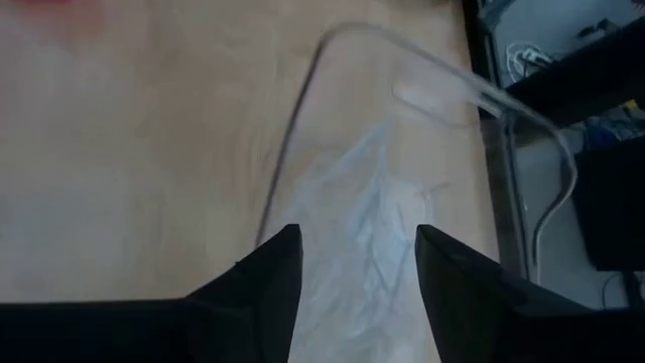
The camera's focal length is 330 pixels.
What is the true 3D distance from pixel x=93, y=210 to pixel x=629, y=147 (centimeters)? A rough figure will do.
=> around 203 centimetres
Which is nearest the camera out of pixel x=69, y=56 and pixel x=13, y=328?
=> pixel x=13, y=328
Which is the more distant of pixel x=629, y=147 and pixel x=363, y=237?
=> pixel x=629, y=147
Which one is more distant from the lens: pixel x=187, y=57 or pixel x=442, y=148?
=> pixel x=442, y=148
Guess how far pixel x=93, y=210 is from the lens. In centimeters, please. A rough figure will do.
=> around 18 centimetres
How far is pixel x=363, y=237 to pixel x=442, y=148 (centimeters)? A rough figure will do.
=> around 12 centimetres
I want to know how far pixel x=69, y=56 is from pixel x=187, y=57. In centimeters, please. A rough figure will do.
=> around 7 centimetres
